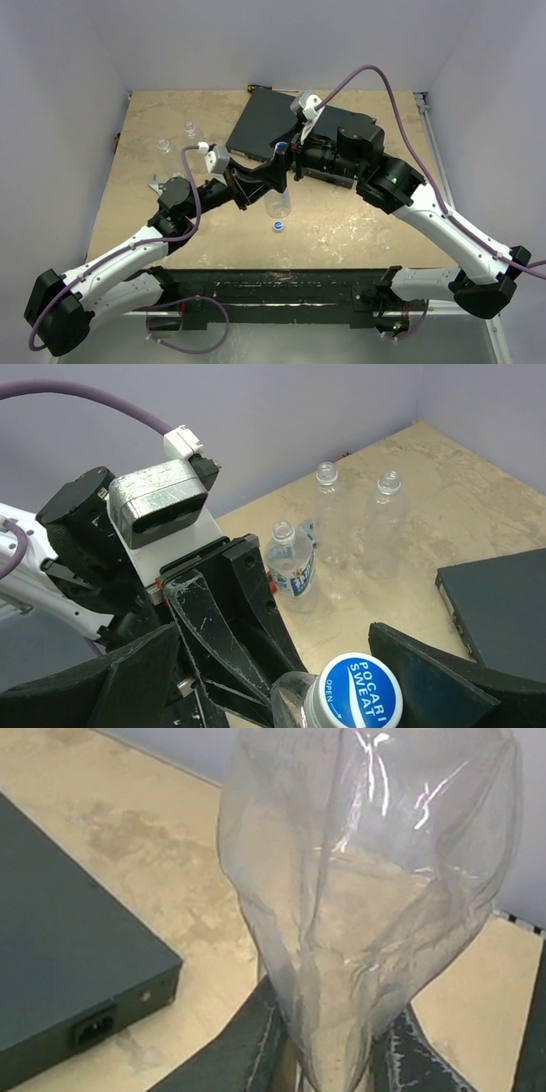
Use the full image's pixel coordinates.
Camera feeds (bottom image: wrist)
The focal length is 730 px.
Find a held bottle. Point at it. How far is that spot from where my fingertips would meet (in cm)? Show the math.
Where the fingertips would meet: pixel (338, 995), depth ≈ 14.8 cm
Held bottle: pixel (376, 821), depth ≈ 11.0 cm
Ahead = object depth - fingertip depth = 11.0 - 14.8 = -3.8 cm
Right of the fingertips ≈ 0.8 cm
Down from the fingertips ≈ -3.2 cm
Total distance = √(ahead² + right² + down²) = √((-3.8)² + 0.8² + (-3.2)²) = 5.0 cm
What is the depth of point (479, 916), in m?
0.122
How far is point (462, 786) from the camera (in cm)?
11.5
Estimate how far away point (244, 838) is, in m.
0.120
